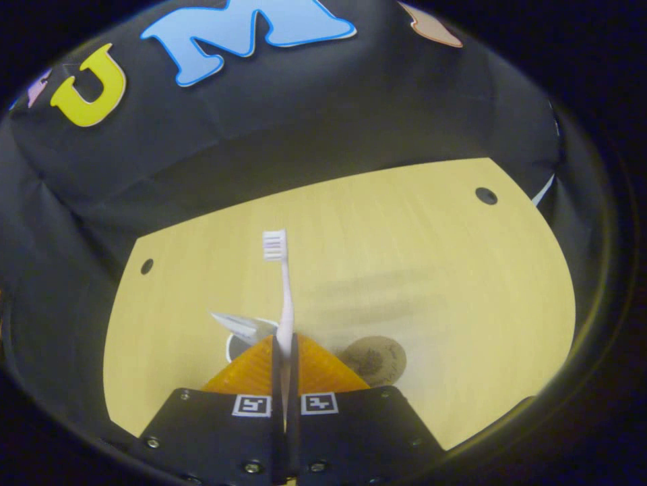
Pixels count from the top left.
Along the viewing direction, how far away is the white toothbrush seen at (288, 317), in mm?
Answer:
131 mm
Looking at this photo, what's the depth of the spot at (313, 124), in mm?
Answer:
366 mm
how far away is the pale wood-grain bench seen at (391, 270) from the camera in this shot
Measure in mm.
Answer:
328 mm
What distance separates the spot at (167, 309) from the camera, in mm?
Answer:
349 mm
